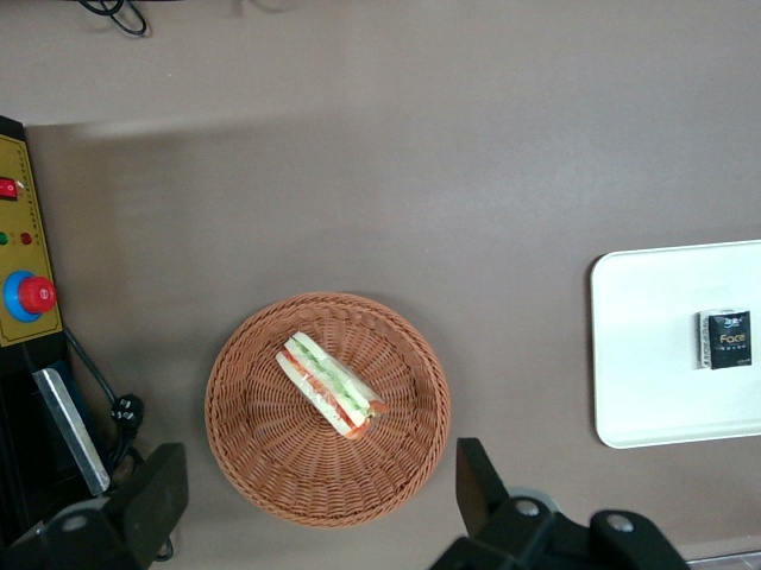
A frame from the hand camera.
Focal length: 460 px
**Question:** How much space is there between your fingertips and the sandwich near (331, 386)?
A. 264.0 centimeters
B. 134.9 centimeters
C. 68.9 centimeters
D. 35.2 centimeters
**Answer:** D.

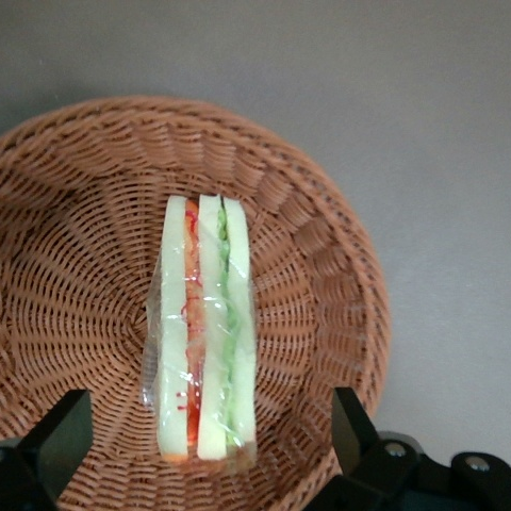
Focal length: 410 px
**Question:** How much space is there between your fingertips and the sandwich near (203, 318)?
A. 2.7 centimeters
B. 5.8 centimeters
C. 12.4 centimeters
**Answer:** B.

